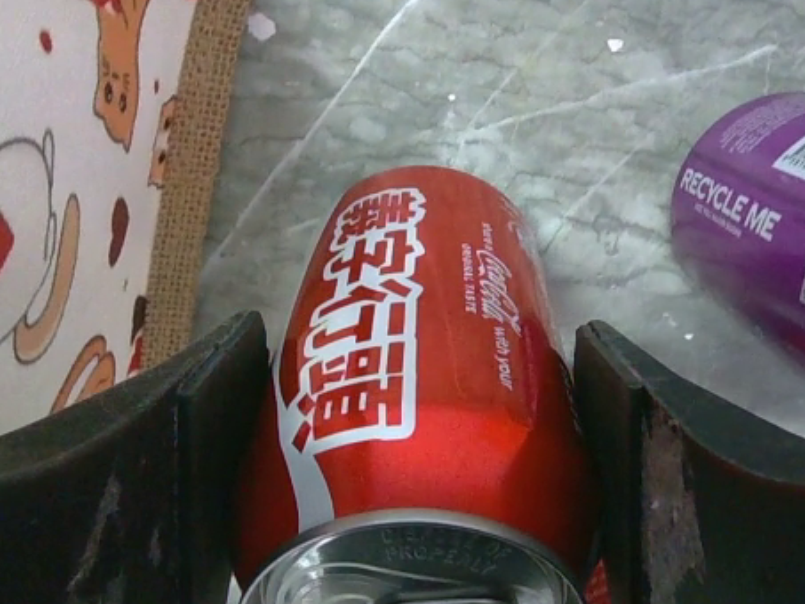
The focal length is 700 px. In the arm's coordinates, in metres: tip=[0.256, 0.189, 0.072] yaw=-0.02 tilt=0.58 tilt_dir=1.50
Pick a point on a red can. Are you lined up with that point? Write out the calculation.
Red can: pixel (418, 494)
Spot straight below the gripper: (439, 324)
Error right in the picture ~ -0.004 m
Error up in the picture ~ -0.001 m
Picture right, in the arm's axes = (cos(yaw), sin(yaw)) = (cos(-0.02), sin(-0.02)) = (1.000, -0.020)
Picture up, in the arm's axes = (-sin(yaw), cos(yaw)) = (0.020, 1.000)
Move = error right * picture right + error up * picture up = -0.004 * (1.000, -0.020) + (-0.001) * (0.020, 1.000) = (-0.004, -0.001) m
Target = tip + move = (0.256, 0.189) + (-0.004, -0.001) = (0.252, 0.188) m
Distance to move = sqrt((-0.004)**2 + (-0.001)**2) = 0.004 m
Lined up (within 0.02 m)? 0.004 < 0.02, so yes
